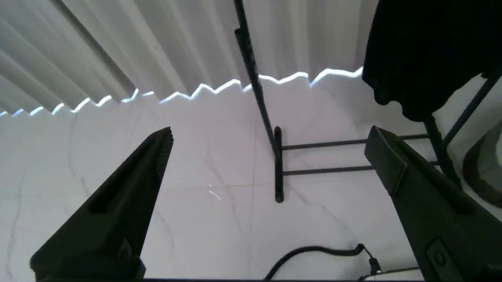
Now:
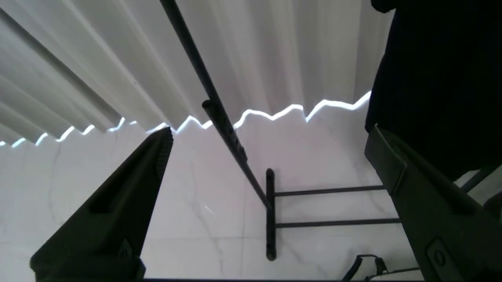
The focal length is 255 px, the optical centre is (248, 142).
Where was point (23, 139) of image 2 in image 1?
[41, 108]
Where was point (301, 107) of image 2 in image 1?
[306, 75]
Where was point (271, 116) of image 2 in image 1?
[278, 80]
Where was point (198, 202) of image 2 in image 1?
[211, 157]
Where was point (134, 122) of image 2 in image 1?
[147, 93]
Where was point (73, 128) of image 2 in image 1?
[88, 99]
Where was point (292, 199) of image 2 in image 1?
[298, 151]
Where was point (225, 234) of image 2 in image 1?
[237, 183]
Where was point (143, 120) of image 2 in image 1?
[157, 88]
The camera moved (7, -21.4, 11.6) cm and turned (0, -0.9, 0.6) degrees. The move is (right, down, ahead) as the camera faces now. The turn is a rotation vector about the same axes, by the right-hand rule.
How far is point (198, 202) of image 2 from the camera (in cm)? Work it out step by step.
Same point in image 1: (211, 157)
Lens distortion: small
Without the rotation = (211, 157) rotated by (0, 0.9, -0.6) degrees = (215, 157)
Shift in y = 157 - 202 = -45 px
Pixels from centre = 157 - 142 = 15 px
Depth = (focal length * move down - pixels from centre * move ahead) / shift = (255 * (-21.4) - 15 * 11.6) / (-45) = (-5457 - 174) / (-45) = -5631 / (-45) = 125.1 cm
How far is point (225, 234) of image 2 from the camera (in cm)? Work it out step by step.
Same point in image 1: (237, 183)
Lens distortion: small
Without the rotation = (237, 183) rotated by (0, 0.9, -0.6) degrees = (241, 183)
Shift in y = 183 - 234 = -51 px
Pixels from centre = 183 - 142 = 41 px
Depth = (focal length * move down - pixels from centre * move ahead) / shift = (255 * (-21.4) - 41 * 11.6) / (-51) = (-5457 - 475.6) / (-51) = -5932.6 / (-51) = 116.3 cm
